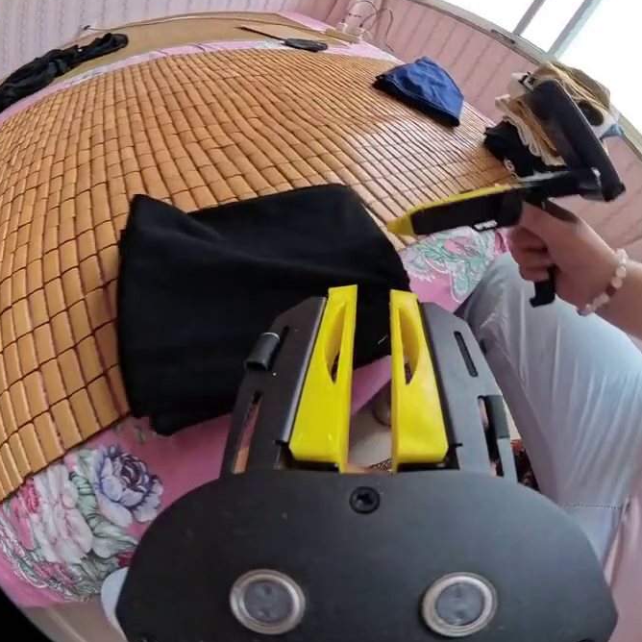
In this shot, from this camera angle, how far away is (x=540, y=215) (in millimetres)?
156

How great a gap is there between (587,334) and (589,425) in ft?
0.404

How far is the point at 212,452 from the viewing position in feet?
0.700

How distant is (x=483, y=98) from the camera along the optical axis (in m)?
1.129

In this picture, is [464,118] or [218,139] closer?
[218,139]

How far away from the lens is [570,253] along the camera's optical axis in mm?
153

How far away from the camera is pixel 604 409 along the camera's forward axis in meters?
0.188

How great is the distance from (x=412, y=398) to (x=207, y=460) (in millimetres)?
210

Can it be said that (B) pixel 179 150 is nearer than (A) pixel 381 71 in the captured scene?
Yes

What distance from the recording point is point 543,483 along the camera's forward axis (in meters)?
0.237

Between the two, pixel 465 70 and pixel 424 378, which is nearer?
pixel 424 378

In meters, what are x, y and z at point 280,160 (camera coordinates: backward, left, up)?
(-0.382, 0.074, 0.250)

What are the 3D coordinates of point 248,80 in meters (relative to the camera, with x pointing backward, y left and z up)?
(-0.498, 0.215, 0.579)

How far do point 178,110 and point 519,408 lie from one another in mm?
804

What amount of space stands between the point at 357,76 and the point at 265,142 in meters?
0.599

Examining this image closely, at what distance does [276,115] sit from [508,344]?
60.2 centimetres

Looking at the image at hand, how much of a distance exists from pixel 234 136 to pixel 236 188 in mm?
151

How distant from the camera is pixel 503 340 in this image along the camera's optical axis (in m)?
0.361

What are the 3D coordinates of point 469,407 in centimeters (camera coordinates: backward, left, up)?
(-6.7, -4.1, -2.6)

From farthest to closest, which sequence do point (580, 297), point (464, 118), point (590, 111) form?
1. point (464, 118)
2. point (590, 111)
3. point (580, 297)

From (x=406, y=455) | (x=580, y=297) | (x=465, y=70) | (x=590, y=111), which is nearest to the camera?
(x=406, y=455)

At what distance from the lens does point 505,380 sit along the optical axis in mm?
359

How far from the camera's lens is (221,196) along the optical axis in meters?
0.328
